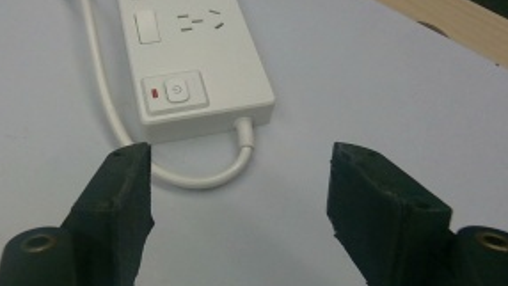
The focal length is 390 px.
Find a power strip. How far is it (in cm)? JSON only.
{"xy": [201, 84], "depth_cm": 24.1}
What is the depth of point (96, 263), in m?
0.073
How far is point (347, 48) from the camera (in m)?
0.301
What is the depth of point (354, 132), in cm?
26.4
